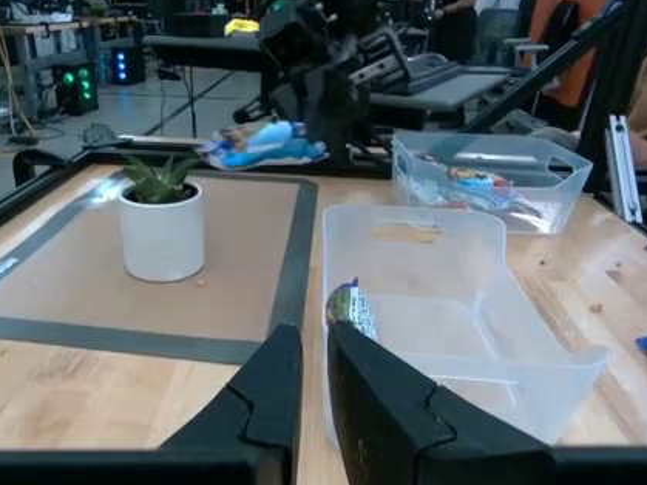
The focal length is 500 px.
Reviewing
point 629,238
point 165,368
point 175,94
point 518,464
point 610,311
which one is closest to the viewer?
point 518,464

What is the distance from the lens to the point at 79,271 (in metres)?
0.441

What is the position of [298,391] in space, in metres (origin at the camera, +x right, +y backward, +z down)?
(-0.004, -0.075, 0.023)

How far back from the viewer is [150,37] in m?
1.229

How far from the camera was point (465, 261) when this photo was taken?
1.426ft

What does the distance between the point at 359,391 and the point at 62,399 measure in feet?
0.939

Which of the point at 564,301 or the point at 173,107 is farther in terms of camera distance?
the point at 173,107

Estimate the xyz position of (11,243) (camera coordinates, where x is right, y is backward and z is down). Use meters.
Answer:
(-0.321, -0.479, 0.001)

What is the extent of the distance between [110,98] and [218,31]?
418.0cm

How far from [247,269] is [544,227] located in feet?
1.139

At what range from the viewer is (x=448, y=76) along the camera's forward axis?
1283mm

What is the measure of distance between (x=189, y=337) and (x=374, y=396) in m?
0.316

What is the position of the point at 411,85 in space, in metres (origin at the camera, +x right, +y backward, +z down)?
(0.184, -1.103, -0.335)

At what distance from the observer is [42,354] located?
0.334 m

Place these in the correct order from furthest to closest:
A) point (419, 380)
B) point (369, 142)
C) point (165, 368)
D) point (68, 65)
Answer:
point (68, 65) > point (369, 142) > point (165, 368) > point (419, 380)

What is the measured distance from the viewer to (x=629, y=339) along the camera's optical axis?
1.374 ft

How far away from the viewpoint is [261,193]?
25.82 inches

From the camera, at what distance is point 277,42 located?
1.585 ft

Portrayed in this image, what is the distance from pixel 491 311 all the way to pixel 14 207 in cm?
52.0

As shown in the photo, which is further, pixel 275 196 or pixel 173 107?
pixel 173 107

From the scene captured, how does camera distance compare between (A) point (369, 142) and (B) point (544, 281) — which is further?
(A) point (369, 142)

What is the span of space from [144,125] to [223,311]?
12.606 ft

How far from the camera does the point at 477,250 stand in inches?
16.89
